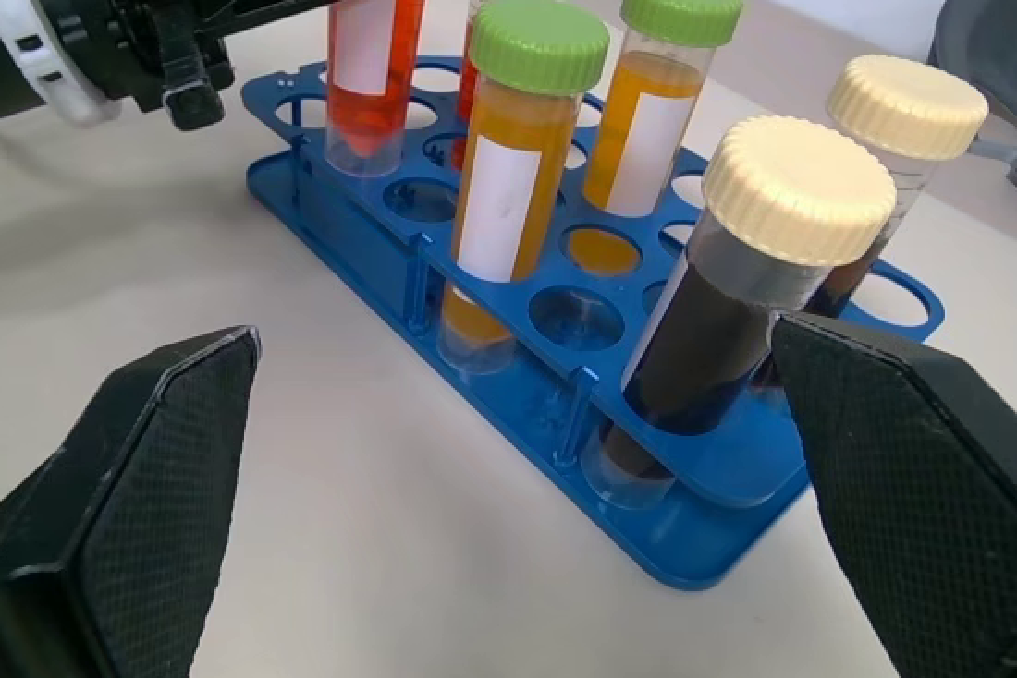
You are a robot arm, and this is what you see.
- For a robot that picked up the green cap at pixel (539, 47), which way would it carry it to reach the blue rack at pixel (379, 231), left or right in the frame?
- left
- Does the white label strip have a width smaller than 4.1 cm? (Y/N)
- Y
- if the fingers only open to 5 cm, is the green cap at pixel (539, 47) too wide for them? (Y/N)
- N
- In the image, should the green cap at pixel (539, 47) move up or down to reach the white label strip?
- down
- Relative to where the green cap at pixel (539, 47) is in the frame, is the blue rack at pixel (379, 231) up or down?
- down
